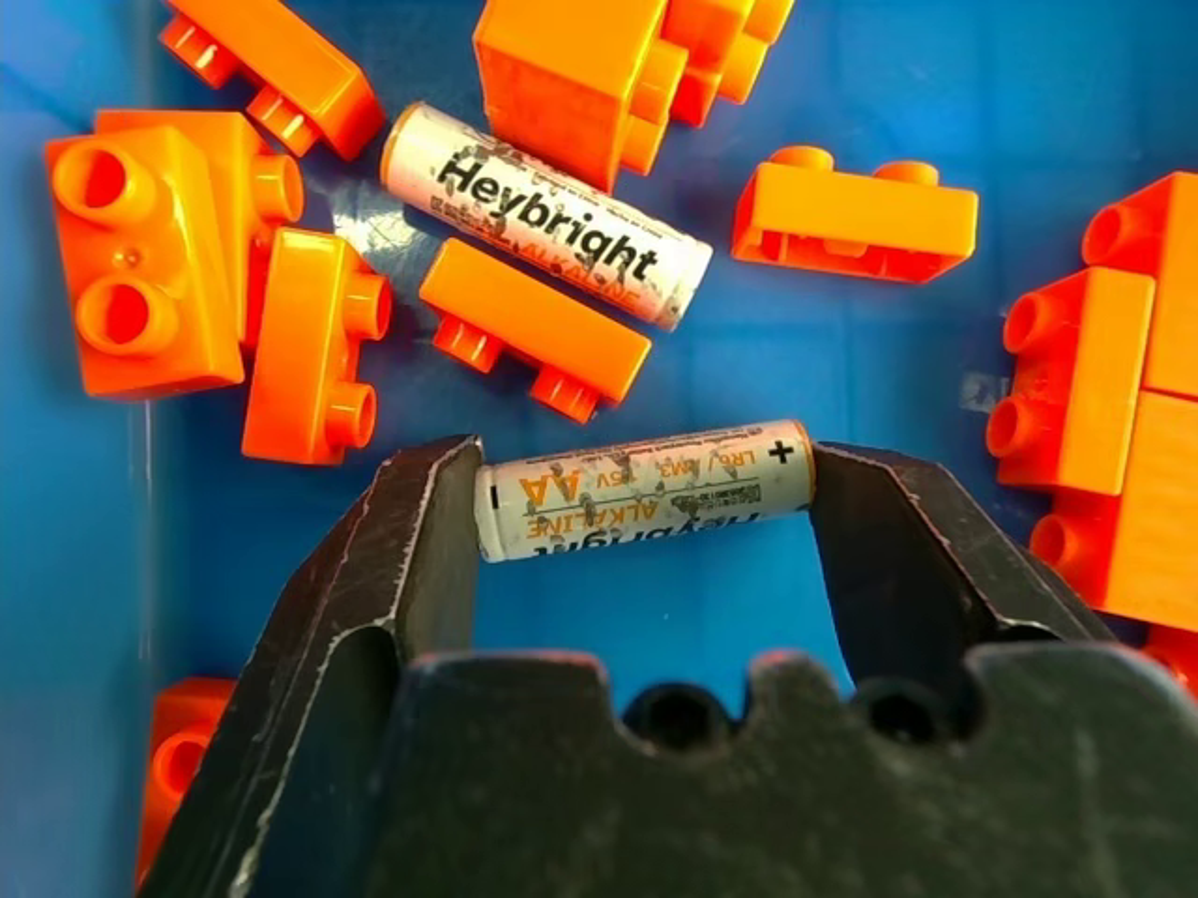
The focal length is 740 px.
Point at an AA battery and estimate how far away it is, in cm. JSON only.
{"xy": [646, 491], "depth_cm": 10.8}
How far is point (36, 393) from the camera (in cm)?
8.6
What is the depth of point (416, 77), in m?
0.110
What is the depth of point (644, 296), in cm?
10.0
